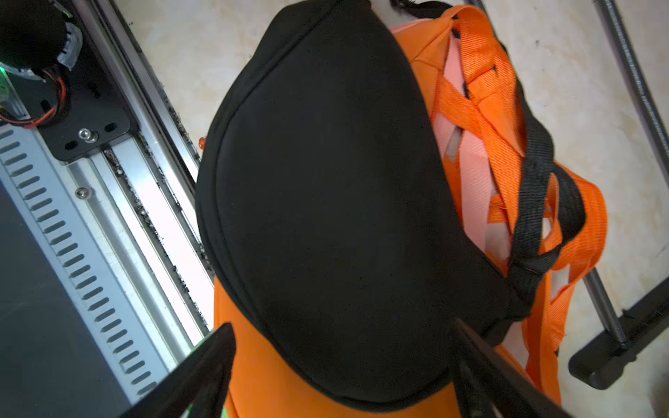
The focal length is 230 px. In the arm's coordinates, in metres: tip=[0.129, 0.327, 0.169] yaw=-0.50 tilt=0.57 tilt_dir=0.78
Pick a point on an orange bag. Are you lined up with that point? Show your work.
Orange bag: pixel (268, 391)
Where the gripper would land: (311, 268)
Offset right in the picture: about -0.031 m
Offset up in the picture: about -0.045 m
Picture right, in the arm's axes = (cos(yaw), sin(yaw)) = (cos(-0.50), sin(-0.50)) = (0.878, -0.479)
Picture up, in the arm's axes = (-sin(yaw), cos(yaw)) = (0.479, 0.878)
Move = offset right * picture right + offset up * picture up = -0.031 * (0.878, -0.479) + (-0.045) * (0.479, 0.878) = (-0.049, -0.025) m
New position = tip + move = (0.129, 0.327) + (-0.049, -0.025) = (0.080, 0.302) m
Distance to move = sqrt((-0.049)^2 + (-0.025)^2) = 0.055 m
Lined up (within 0.02 m)? 0.055 >= 0.02, so no
